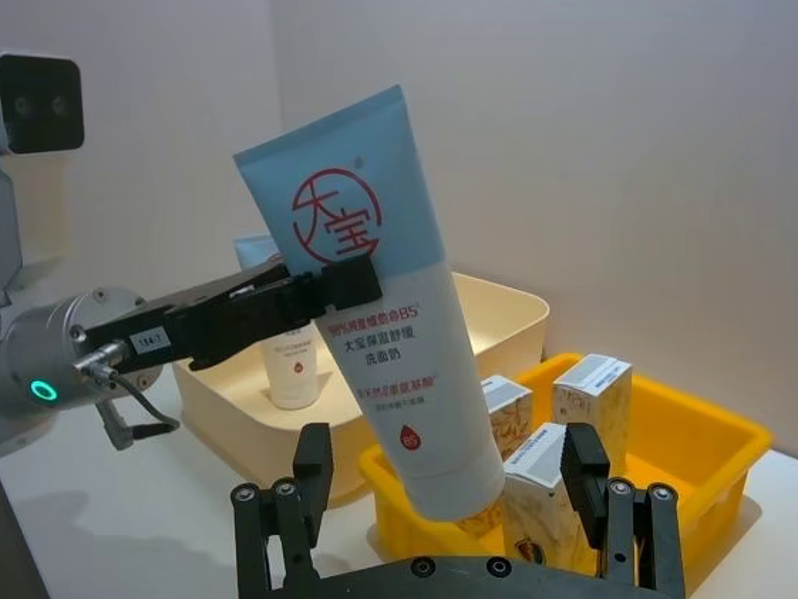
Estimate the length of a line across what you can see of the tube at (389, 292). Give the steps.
Real size ~ 17.4 cm
Edges: (316, 121), (482, 507)
Size in pixels = sqrt((482 - 316)**2 + (507 - 121)**2) = 420 px
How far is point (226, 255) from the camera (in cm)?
87.2
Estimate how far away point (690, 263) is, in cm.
49.1
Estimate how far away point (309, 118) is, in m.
0.823
